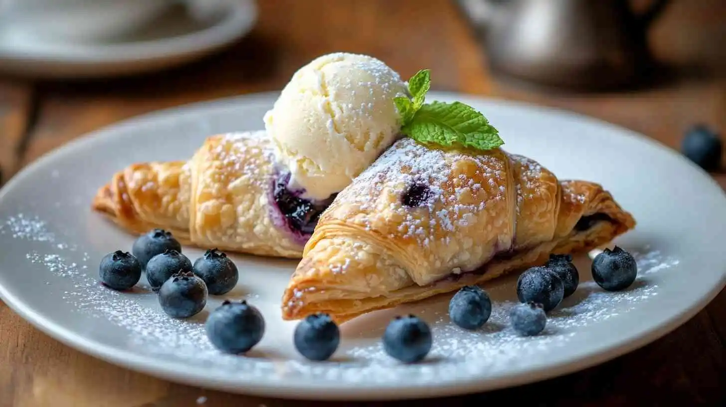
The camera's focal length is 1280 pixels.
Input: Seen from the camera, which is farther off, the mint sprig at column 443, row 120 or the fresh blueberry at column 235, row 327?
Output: the mint sprig
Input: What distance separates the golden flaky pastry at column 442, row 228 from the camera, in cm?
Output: roughly 39.4 centimetres
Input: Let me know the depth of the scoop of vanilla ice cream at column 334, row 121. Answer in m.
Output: roughly 0.417 metres
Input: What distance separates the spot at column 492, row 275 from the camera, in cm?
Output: roughly 40.6 centimetres
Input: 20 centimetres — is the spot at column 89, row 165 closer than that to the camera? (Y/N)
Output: N
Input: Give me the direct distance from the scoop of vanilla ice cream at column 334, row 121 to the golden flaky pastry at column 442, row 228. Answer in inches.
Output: roughly 2.1 inches
